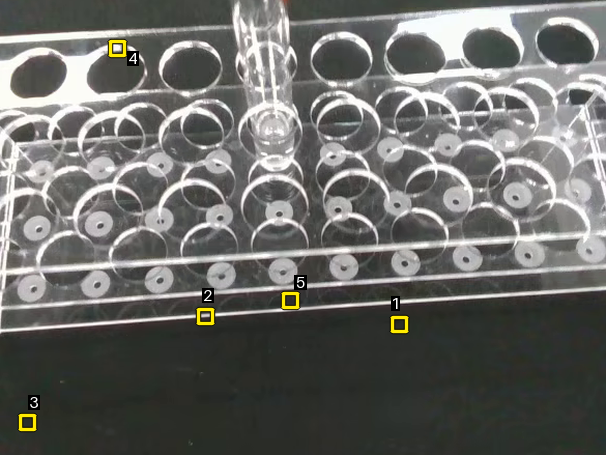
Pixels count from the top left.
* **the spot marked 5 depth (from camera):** 24 centimetres
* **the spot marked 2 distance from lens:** 24 centimetres
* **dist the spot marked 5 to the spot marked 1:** 4 centimetres
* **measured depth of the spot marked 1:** 24 centimetres
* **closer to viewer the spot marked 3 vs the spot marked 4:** The spot marked 4
